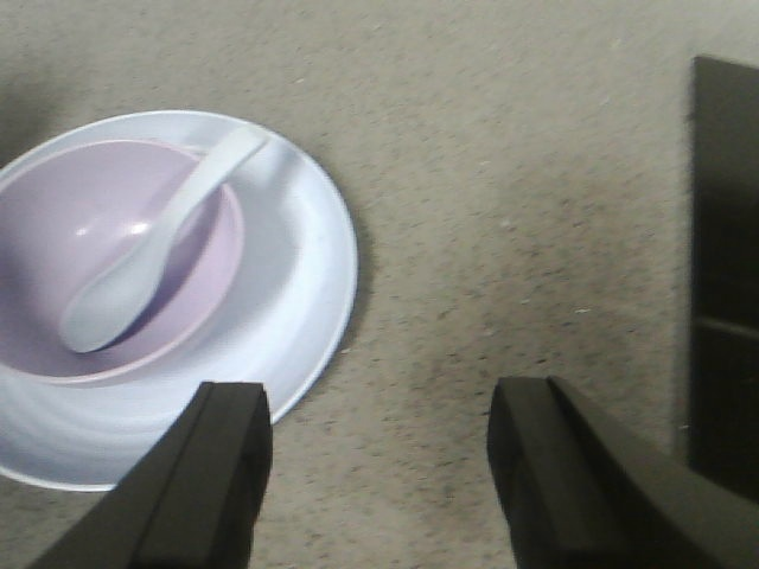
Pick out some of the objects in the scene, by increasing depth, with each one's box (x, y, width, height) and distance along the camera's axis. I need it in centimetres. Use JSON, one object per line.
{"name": "white spoon", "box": [59, 126, 209, 227], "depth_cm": 31.5}
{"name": "pink bowl", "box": [0, 140, 244, 243], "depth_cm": 32.9}
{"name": "white plate", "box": [0, 111, 357, 380], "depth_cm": 33.2}

